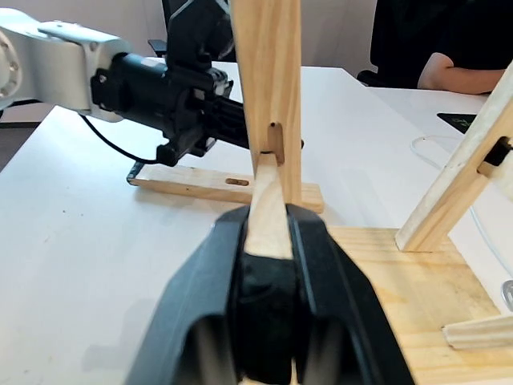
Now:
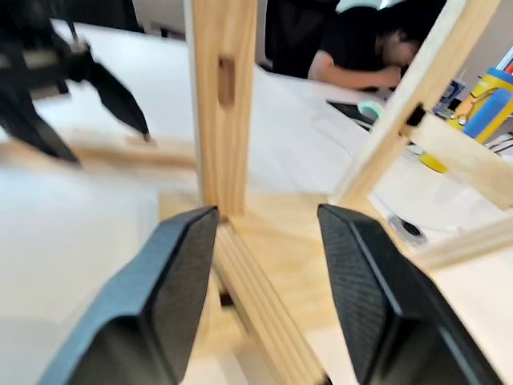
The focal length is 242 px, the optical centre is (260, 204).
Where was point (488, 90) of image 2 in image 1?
out of view
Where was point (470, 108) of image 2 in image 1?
out of view
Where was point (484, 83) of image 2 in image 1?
out of view
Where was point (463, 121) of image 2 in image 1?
out of view
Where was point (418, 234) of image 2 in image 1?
out of view
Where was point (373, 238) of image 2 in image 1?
on the gripper
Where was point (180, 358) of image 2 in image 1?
on the gripper
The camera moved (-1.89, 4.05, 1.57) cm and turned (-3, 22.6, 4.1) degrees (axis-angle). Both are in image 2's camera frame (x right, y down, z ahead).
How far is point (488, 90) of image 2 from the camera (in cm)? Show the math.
Same point in image 1: out of view, so can't triangulate
Depth ≈ 43.3 cm
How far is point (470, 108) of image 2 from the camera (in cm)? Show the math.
Same point in image 1: out of view, so can't triangulate
Depth ≈ 45.8 cm
